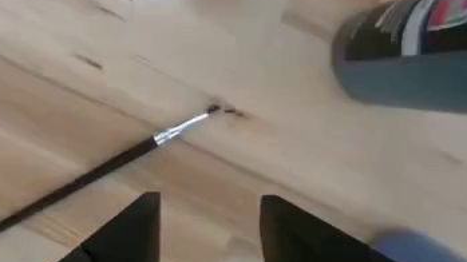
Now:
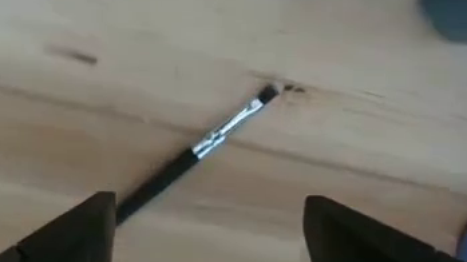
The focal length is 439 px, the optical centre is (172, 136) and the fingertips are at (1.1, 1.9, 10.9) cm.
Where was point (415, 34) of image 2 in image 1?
[326, 89]
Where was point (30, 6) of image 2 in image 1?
[67, 25]
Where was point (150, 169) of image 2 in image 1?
[121, 147]
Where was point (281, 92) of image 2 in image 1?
[223, 111]
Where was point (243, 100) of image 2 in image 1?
[195, 111]
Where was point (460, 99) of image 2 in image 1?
[360, 144]
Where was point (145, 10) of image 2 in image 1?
[141, 40]
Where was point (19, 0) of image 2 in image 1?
[61, 21]
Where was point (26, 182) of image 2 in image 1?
[35, 141]
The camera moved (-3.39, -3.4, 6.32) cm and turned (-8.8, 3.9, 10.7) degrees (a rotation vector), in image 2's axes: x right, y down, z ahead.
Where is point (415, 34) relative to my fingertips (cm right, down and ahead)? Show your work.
In image 1: (326, 89)
Lens distortion: small
Corrected for the turn = (326, 89) rotated by (8.8, -3.9, -10.7) degrees = (280, -5)
Disparity in x = 280 - 415 = -135 px
Pixels from centre = 280 - 172 = 108 px
Depth = (focal length · move right - pixels from centre · move ahead) / disparity = (439 · (-3.39) - 108 · 6.32) / (-135) = (-1488.21 - 682.56) / (-135) = -2170.77 / (-135) = 16.1 cm
Right of the camera = (x - centre x) · depth / focal length = (415 - 172) · 16.1 / 439 = 8.9 cm
Down from the camera = (y - centre y) · depth / focal length = (34 - 136) · 16.1 / 439 = -3.7 cm
From the fingertips = (right, down, depth) - fingertips = (8.9, -3.7, 16.1) - (1.1, 1.9, 10.9) = (7.8, -5.6, 5.2) cm
Is that point where the fingertips would close? no
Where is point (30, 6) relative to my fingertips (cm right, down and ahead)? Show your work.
In image 1: (67, 25)
Lens distortion: small
Corrected for the turn = (67, 25) rotated by (8.8, -3.9, -10.7) degrees = (2, -27)
Disparity in y = -27 - 6 = -33 px
Pixels from centre = -27 - 136 = -163 px
Depth = (focal length · move down - pixels from centre · move ahead) / disparity = (439 · (-3.4) - (-163) · 6.32) / (-33) = (-1492.6 - (-1030.16)) / (-33) = -462.44 / (-33) = 14.0 cm
Right of the camera = (x - centre x) · depth / focal length = (30 - 172) · 14.0 / 439 = -4.5 cm
Down from the camera = (y - centre y) · depth / focal length = (6 - 136) · 14.0 / 439 = -4.1 cm
From the fingertips = (right, down, depth) - fingertips = (-4.5, -4.1, 14.0) - (1.1, 1.9, 10.9) = (-5.6, -6.0, 3.1) cm
Is that point where the fingertips would close? no
